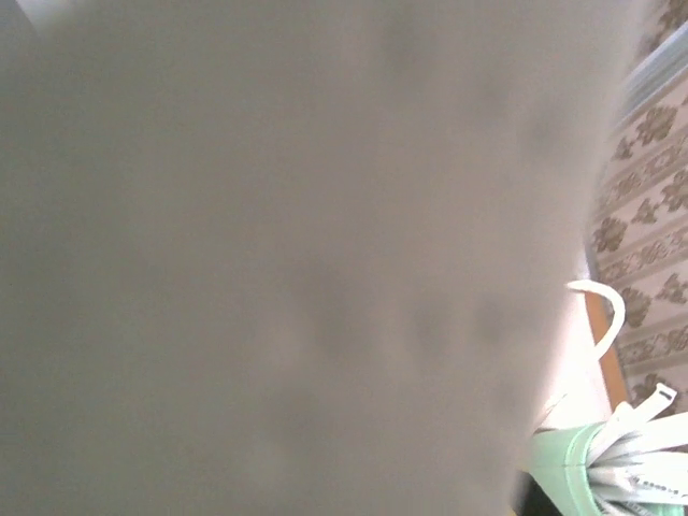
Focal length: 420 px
Question: Is pixel [617, 126] less than 2000 millimeters away from where the picture was taken?
[A] No [B] Yes
Answer: B

Question: Let me know the depth of pixel [560, 399].
[A] 118 millimeters [B] 513 millimeters [C] 245 millimeters
Answer: B

Question: Depth to pixel [645, 237], please.
[A] 674 millimeters [B] 271 millimeters [C] 427 millimeters
Answer: A

